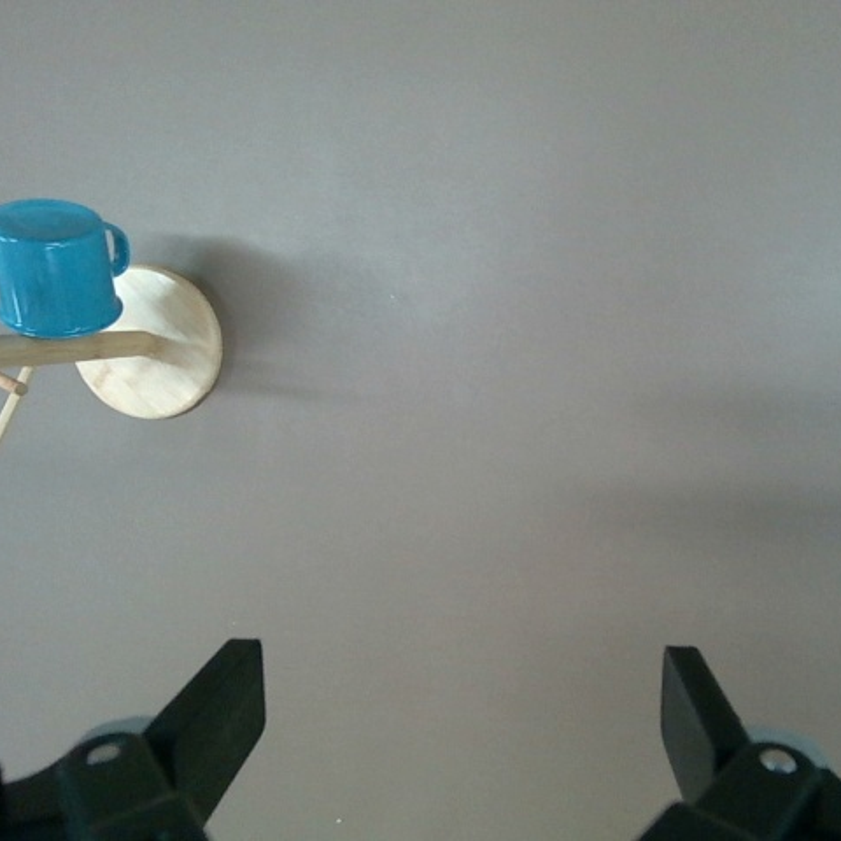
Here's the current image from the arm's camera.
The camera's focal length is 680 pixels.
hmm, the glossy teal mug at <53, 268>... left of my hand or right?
left
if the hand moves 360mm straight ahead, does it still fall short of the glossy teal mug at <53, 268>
no
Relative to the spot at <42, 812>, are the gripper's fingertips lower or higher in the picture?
higher
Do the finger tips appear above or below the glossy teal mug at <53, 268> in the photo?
below
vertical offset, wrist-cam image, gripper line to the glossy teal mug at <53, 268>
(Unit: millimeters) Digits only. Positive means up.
+140
